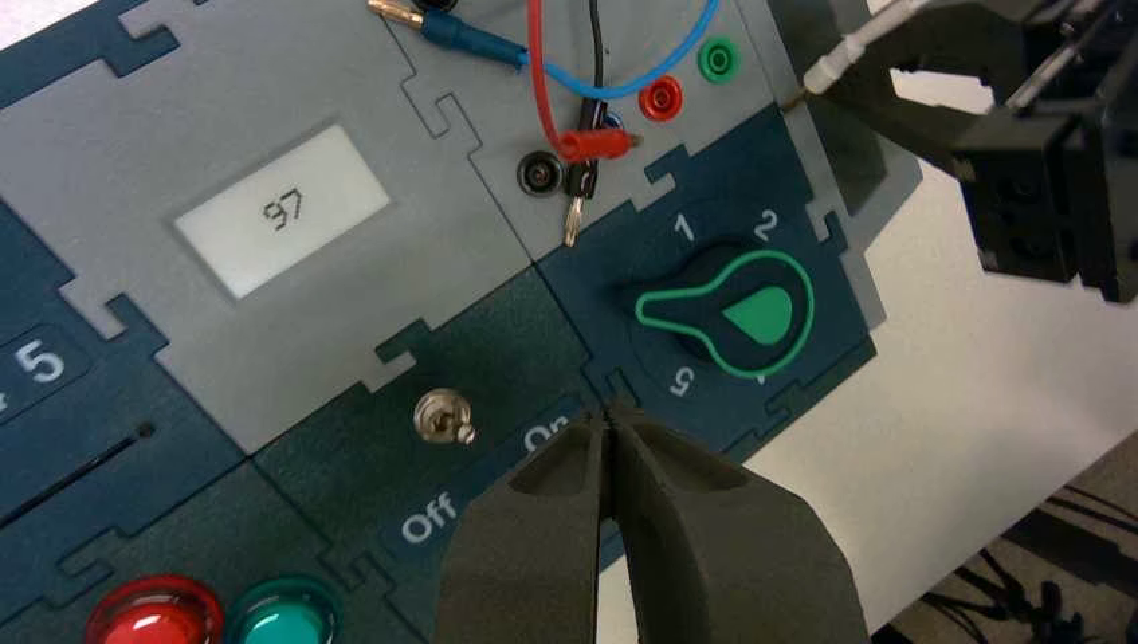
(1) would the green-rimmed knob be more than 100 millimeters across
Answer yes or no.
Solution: no
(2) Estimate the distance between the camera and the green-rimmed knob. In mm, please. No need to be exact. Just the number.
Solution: 184
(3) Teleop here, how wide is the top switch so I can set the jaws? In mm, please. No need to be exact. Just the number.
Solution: 18
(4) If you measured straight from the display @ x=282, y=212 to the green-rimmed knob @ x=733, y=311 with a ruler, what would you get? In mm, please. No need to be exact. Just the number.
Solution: 135
